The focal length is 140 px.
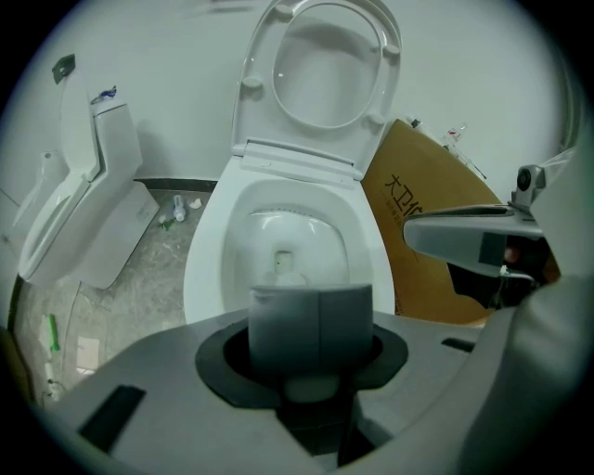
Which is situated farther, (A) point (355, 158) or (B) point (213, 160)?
(B) point (213, 160)

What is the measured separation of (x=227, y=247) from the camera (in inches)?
8.05

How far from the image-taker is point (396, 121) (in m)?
0.46

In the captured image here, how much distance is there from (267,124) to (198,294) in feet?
1.22

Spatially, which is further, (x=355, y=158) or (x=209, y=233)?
(x=355, y=158)

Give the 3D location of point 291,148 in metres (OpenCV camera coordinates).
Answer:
(-0.017, -0.229, 0.333)

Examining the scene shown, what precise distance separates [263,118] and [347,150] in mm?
234

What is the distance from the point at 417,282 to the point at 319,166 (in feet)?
1.56

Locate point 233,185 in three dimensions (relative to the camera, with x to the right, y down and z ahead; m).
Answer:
(-0.135, -0.107, 0.267)

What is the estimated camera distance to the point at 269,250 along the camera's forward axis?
440mm

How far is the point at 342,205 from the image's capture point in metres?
0.34

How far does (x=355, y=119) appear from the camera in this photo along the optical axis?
0.861 feet

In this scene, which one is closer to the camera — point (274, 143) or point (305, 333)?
point (305, 333)

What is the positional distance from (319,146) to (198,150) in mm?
669

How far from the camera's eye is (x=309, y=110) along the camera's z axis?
0.29m

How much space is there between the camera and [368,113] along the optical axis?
0.26 m

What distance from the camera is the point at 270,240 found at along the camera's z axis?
0.43m

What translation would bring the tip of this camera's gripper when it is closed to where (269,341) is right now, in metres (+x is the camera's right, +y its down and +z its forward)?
(-0.021, -0.004, -0.054)

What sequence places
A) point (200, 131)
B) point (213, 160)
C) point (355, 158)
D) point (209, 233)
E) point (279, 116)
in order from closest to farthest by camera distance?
point (209, 233)
point (279, 116)
point (355, 158)
point (200, 131)
point (213, 160)

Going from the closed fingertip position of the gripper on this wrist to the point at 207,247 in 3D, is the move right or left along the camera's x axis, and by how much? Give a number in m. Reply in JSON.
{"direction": "left", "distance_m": 0.138}

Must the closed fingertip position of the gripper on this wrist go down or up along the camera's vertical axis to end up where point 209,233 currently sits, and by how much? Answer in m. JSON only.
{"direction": "up", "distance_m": 0.058}

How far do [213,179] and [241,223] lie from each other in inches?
25.86

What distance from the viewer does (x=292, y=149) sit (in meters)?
0.34

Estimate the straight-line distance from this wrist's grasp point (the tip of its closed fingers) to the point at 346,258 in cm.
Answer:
25.1

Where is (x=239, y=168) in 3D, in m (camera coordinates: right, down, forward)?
(-0.139, -0.162, 0.300)

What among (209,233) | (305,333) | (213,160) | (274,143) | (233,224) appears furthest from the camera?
(213,160)

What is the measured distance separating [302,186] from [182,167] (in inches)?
31.50
